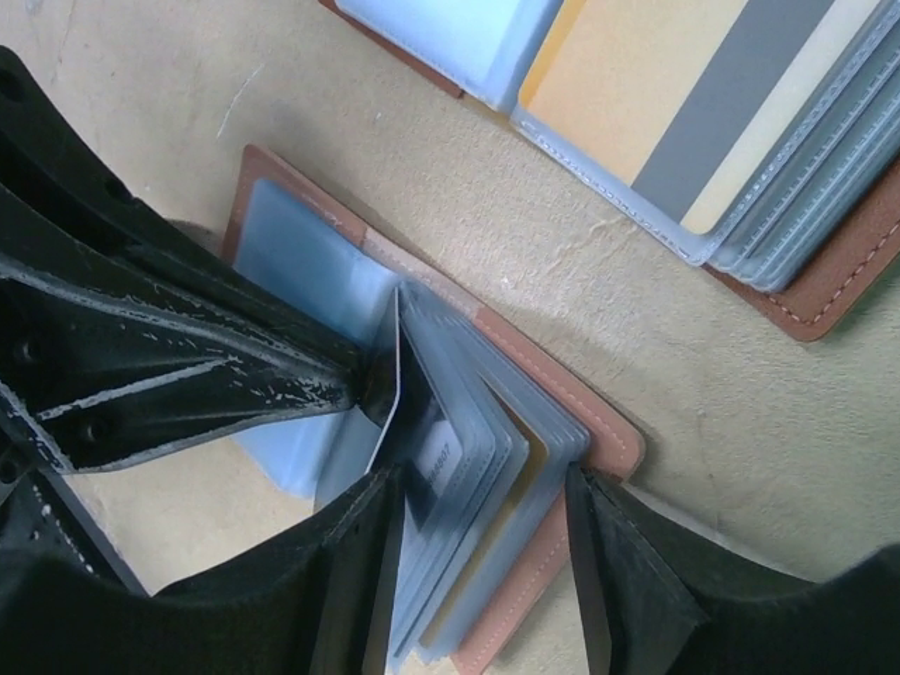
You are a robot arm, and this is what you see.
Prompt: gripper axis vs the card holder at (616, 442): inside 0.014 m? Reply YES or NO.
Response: NO

